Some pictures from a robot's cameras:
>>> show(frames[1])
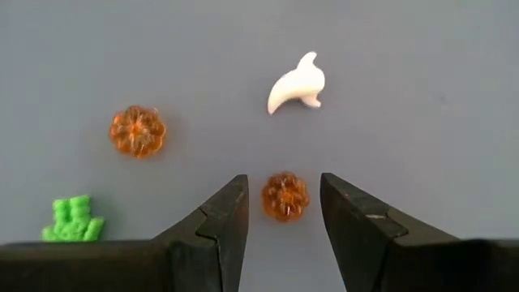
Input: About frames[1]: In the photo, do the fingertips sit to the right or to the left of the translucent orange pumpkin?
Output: right
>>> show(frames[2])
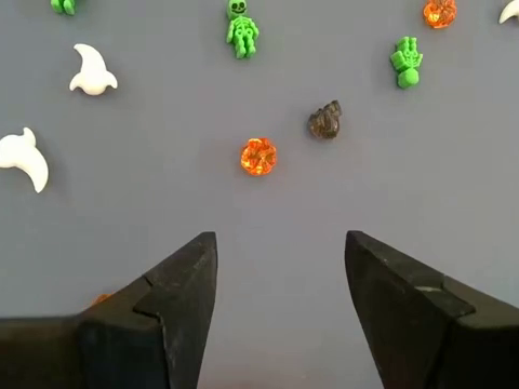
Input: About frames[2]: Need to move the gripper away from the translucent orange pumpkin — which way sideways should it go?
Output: left
